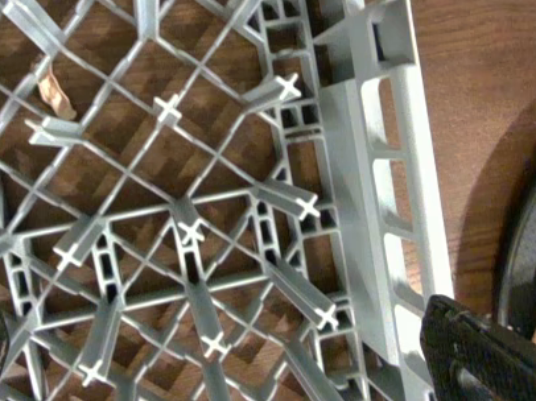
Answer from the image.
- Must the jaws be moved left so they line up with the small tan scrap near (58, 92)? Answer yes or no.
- Yes
